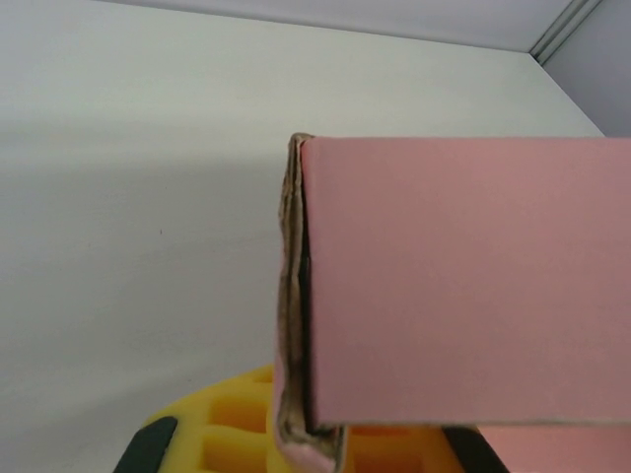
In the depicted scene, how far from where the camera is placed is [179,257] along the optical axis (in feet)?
0.807

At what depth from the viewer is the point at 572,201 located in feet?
0.222

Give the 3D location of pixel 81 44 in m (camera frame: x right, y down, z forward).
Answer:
(-0.192, -0.159, 0.318)

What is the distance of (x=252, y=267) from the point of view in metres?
0.260

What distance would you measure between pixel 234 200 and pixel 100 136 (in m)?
0.105

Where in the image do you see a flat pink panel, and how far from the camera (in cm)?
(463, 277), 6.2 cm

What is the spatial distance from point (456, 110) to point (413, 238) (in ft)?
1.513

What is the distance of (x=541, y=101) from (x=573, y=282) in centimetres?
62.8

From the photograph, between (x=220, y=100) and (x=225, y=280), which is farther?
(x=220, y=100)

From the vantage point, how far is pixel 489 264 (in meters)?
0.063

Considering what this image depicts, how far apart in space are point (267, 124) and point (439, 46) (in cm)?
35.1

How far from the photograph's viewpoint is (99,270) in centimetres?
22.5

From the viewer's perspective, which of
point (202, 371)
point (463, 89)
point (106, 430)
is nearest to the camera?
point (106, 430)

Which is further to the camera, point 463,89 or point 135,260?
point 463,89

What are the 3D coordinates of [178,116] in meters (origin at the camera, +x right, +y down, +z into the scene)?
(-0.108, -0.097, 0.311)

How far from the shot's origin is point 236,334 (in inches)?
9.12

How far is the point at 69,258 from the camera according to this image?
222 millimetres

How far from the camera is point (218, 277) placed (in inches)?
9.76
